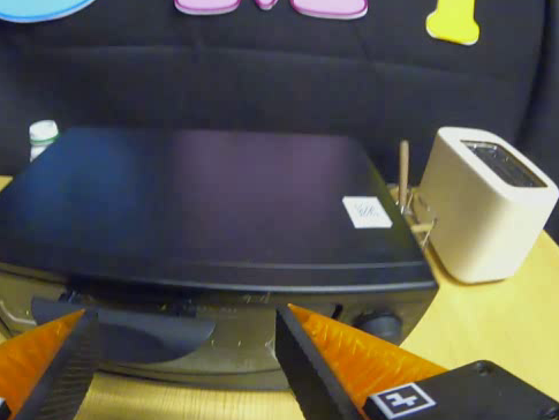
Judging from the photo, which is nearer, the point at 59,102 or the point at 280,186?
the point at 280,186

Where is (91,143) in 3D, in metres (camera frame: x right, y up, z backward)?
(-0.192, 0.076, -0.348)

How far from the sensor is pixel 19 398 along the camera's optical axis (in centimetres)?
7.1

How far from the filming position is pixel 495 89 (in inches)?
32.26

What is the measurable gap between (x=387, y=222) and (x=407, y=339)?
0.217 metres

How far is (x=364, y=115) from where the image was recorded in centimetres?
78.2

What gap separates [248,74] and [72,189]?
1.656ft

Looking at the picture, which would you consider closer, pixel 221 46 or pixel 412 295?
pixel 412 295

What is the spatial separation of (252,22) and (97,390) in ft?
2.269

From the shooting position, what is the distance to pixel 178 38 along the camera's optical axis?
0.604 m

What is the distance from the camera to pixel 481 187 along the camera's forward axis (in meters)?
0.439

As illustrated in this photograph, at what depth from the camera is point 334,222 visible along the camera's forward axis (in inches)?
10.74

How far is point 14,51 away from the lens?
1.730 ft

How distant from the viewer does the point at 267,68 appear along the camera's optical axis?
67.7 cm

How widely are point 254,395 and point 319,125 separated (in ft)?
2.004

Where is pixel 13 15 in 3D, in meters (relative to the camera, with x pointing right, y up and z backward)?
(-0.480, 0.411, -0.481)

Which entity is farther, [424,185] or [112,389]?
[424,185]
